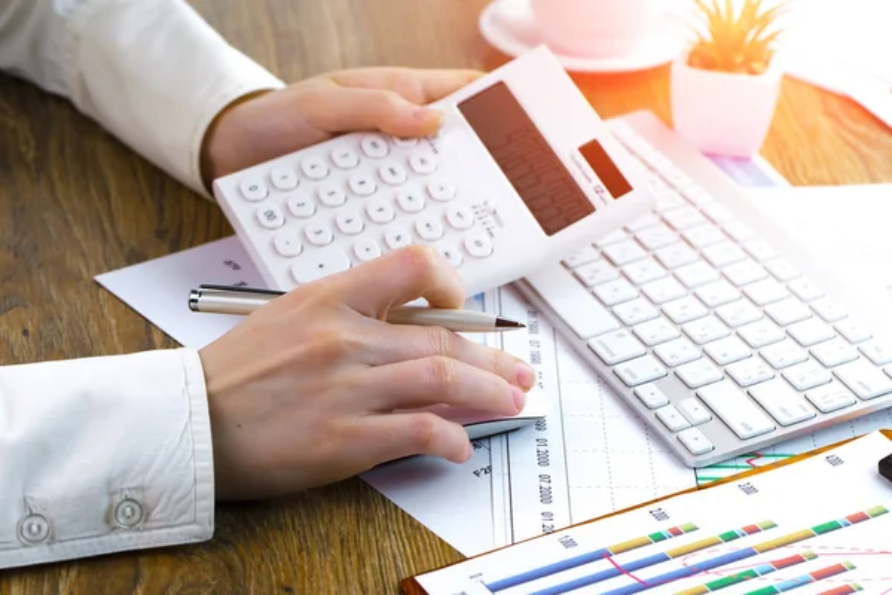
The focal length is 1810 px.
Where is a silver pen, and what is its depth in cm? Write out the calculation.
Location: (394, 316)
Edges: (189, 295), (522, 325)
Span in pixels = √((522 - 189)² + (325 - 295)²) = 334 px
Physical span ≈ 13.0 cm
Distance from the camera = focal length · physical span / span in pixels = 1810 · 13.0 / 334 = 70.4 cm
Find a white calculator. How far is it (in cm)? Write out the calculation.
Location: (446, 186)
Edges: (232, 225), (628, 153)
Span in pixels = √((628 - 232)² + (225 - 153)²) = 402 px
Physical span ≈ 17.3 cm
Distance from the camera = focal length · physical span / span in pixels = 1810 · 17.3 / 402 = 77.9 cm
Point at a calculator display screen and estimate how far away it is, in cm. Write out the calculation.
Location: (527, 158)
Edges: (477, 94), (573, 222)
Span in pixels = √((573 - 477)² + (222 - 94)²) = 160 px
Physical span ≈ 7.0 cm
Distance from the camera = focal length · physical span / span in pixels = 1810 · 7.0 / 160 = 79.2 cm
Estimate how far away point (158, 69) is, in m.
0.88
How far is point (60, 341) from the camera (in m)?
0.74
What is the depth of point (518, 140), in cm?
79.6
